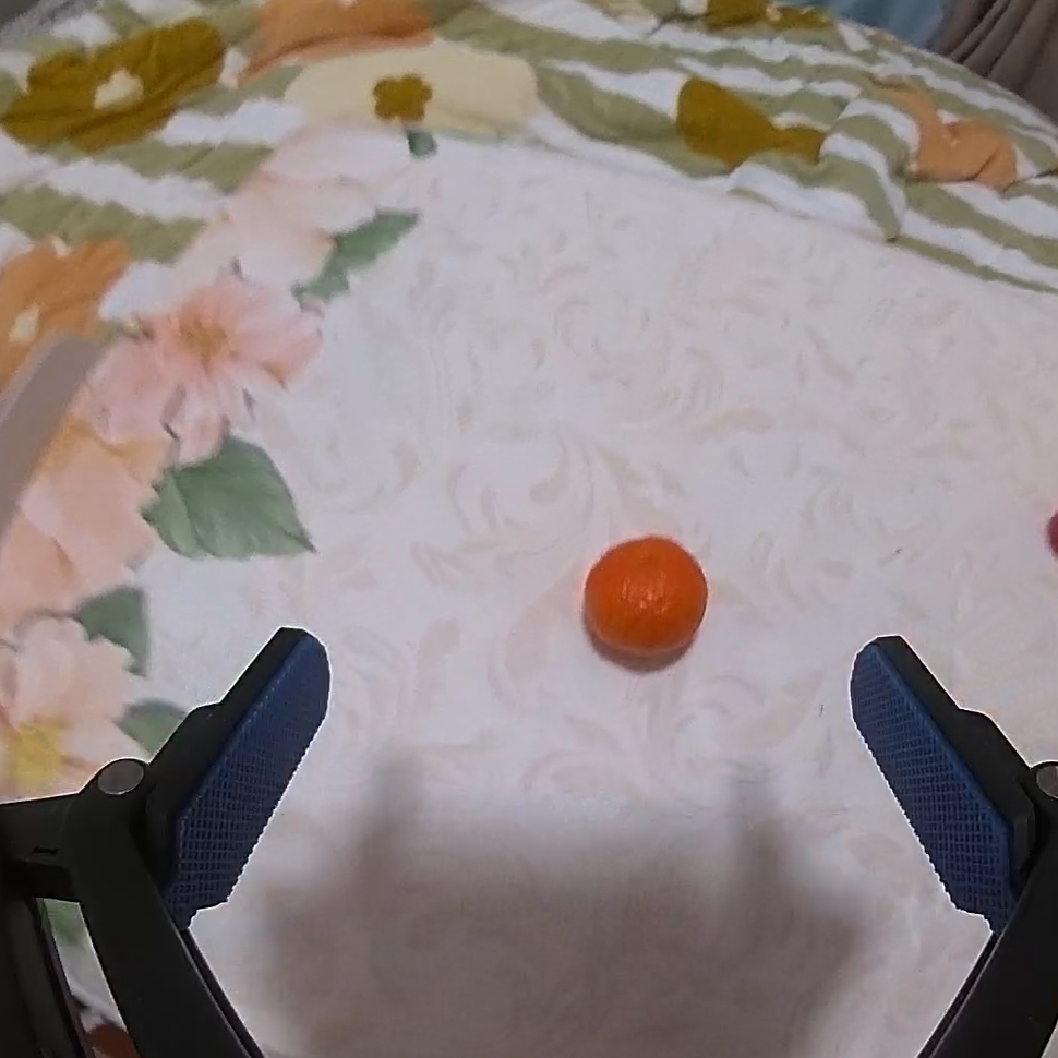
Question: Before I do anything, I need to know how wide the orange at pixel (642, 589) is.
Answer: 35 millimeters

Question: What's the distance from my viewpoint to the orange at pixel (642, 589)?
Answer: 184 millimeters

